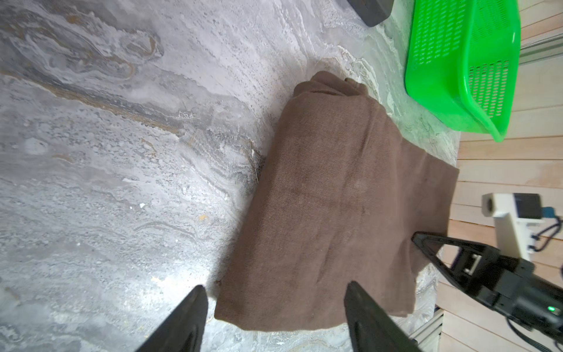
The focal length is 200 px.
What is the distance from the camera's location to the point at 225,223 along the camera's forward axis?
0.205 metres

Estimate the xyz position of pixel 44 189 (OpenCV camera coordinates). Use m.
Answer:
(-0.156, 0.005, 0.133)

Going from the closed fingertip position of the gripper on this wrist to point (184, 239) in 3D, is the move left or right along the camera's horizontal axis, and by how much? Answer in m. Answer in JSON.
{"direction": "left", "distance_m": 0.084}

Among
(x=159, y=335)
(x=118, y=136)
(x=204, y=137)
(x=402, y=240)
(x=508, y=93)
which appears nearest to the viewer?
(x=159, y=335)

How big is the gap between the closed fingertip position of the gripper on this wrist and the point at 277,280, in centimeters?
10.7

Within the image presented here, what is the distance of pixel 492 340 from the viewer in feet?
1.836

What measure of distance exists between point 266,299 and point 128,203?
0.144 meters

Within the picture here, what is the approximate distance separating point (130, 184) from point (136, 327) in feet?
0.379

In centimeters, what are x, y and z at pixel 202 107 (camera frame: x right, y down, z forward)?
(-6.8, -6.4, 18.4)

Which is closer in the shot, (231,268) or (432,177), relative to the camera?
(231,268)

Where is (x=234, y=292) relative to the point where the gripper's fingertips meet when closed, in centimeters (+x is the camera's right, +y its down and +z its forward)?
(-3.8, 4.7, 9.2)

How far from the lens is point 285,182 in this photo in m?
0.188

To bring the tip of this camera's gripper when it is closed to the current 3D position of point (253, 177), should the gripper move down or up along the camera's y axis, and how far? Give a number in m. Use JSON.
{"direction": "up", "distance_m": 0.055}

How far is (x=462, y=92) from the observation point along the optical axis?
0.970ft

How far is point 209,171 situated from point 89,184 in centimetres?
8.8

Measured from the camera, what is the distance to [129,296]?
165 millimetres

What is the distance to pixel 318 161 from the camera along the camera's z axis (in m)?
0.193

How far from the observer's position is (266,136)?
0.223m

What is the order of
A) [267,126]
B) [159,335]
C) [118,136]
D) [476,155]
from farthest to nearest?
[476,155]
[267,126]
[118,136]
[159,335]

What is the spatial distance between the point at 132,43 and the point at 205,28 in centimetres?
6.2

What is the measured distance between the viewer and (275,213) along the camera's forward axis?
0.186m

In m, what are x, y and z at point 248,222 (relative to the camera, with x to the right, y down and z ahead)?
(-0.027, 0.038, 0.196)

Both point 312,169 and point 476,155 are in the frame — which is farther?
point 476,155

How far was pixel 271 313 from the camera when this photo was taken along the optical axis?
19.3 centimetres

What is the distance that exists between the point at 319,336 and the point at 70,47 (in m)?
0.408

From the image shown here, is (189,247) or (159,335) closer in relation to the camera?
(159,335)

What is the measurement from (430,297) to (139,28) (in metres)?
0.812
